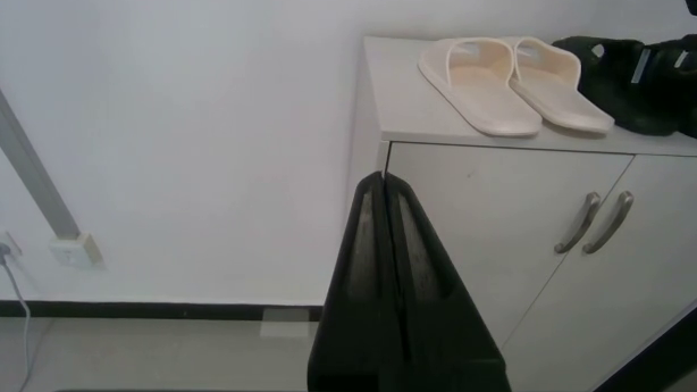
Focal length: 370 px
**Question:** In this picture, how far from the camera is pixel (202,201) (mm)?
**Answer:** About 775 mm from the camera.

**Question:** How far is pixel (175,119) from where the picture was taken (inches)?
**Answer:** 26.0 in or so.

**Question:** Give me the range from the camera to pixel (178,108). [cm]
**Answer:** It's about 64.8 cm away.

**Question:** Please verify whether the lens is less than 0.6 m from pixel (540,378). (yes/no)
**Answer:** No.

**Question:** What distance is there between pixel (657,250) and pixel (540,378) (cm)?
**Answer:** Approximately 40.0 cm.

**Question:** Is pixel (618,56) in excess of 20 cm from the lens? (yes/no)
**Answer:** Yes.

